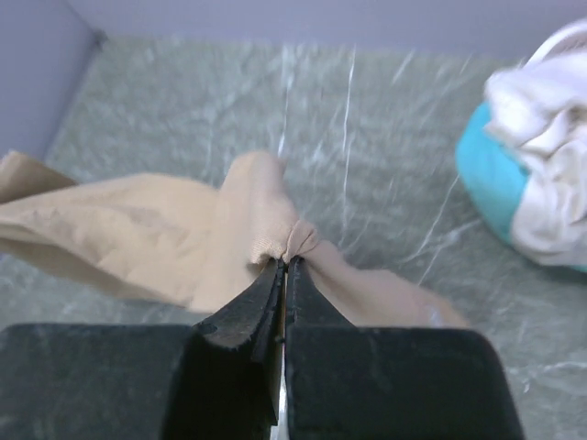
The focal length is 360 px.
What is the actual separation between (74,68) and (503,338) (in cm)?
91.3

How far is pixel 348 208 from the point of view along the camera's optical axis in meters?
0.51

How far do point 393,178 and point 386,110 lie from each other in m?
0.11

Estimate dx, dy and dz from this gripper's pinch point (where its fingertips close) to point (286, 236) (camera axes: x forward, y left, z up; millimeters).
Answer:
(1, 1, 11)

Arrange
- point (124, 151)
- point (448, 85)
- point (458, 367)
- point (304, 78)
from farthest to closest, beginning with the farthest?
point (124, 151), point (304, 78), point (448, 85), point (458, 367)

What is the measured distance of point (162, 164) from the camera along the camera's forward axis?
614 millimetres

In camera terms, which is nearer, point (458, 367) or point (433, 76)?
point (458, 367)

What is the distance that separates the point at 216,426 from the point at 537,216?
0.38 meters

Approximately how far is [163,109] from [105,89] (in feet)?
0.52

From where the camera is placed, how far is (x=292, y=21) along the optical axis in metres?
0.57

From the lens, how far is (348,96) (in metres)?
0.56

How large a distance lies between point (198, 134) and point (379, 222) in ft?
1.11

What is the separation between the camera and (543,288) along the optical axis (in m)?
0.42

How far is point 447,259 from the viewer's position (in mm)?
455

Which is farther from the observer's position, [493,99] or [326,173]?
[326,173]

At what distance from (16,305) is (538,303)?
0.80 m

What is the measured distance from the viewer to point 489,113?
0.38 m

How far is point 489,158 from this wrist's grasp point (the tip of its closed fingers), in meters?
0.32

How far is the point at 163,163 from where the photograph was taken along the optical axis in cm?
61.4

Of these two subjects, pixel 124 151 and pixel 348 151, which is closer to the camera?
pixel 348 151

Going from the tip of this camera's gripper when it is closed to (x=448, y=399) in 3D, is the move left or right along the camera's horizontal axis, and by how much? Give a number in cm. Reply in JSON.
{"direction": "right", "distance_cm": 1.8}

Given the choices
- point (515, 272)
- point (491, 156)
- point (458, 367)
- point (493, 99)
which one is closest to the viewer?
point (458, 367)

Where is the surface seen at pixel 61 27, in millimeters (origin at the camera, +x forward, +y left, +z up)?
(716, 480, 382)

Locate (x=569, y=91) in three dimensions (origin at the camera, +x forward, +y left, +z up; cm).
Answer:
(33.4, -25.1, 11.9)

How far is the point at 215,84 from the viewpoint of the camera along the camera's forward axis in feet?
2.07

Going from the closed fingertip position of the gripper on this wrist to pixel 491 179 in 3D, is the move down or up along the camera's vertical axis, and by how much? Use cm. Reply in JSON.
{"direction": "up", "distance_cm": 6.0}

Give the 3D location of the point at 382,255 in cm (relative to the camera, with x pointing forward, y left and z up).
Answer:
(47.7, -10.7, -4.9)
